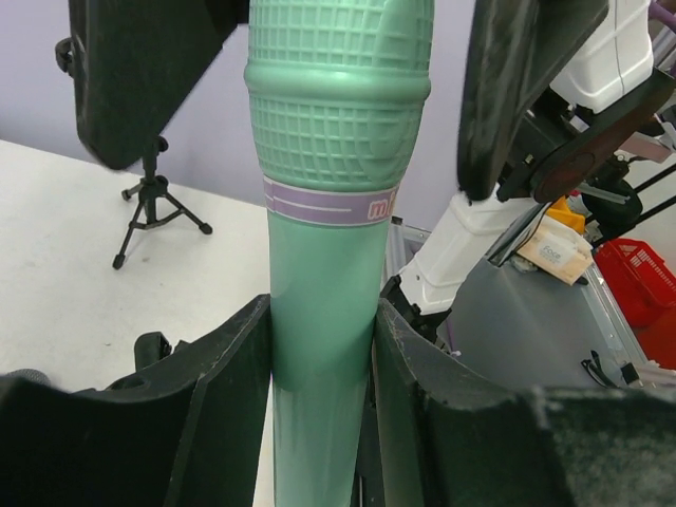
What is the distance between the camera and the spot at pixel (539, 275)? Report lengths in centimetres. ~89.3 cm
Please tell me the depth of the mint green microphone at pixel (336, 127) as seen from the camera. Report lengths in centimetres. ~8.8 cm
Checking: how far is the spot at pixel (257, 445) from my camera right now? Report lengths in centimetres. ~11.4 cm
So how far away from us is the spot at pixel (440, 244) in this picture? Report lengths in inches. ~18.3 in
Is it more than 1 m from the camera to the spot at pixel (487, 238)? Nope
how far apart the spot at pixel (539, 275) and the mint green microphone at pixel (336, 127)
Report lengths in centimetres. ~91.9 cm
